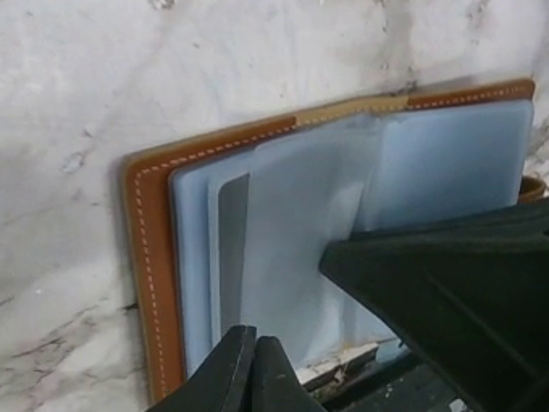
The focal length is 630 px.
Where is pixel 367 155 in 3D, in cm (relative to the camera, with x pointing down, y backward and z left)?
(-1.6, -20.8, -3.0)

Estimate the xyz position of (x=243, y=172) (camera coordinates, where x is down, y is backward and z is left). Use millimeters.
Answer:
(-9, -175, 9)

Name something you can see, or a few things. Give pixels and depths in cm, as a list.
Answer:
- credit cards (228, 248): 18.3 cm

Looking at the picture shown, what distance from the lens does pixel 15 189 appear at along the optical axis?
150 mm

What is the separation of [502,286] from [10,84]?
0.14 metres

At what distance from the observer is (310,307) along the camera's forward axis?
0.22 metres

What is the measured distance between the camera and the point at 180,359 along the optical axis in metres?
0.20

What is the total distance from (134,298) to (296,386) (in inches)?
3.58

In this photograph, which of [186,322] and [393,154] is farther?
[393,154]

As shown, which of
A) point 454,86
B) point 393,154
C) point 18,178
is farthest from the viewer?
point 454,86

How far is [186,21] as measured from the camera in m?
0.16

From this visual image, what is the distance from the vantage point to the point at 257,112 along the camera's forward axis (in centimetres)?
18.6

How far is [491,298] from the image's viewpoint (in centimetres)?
19.1

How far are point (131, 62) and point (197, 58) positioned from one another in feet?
0.06

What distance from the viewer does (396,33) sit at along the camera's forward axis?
21.0 cm

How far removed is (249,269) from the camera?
7.56 inches

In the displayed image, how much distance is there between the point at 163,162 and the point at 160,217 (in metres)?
0.01

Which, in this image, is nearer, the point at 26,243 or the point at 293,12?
the point at 26,243
